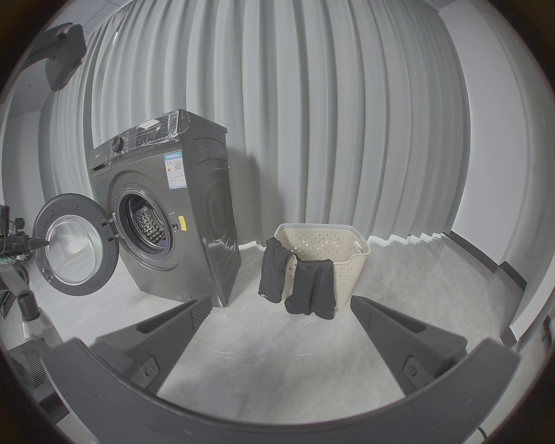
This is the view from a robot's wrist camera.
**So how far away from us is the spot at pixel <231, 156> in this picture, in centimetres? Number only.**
89.2

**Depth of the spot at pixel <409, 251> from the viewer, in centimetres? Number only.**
102.8

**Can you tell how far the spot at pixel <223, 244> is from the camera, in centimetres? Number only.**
69.6

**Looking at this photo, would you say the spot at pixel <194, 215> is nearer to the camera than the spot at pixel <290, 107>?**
Yes.

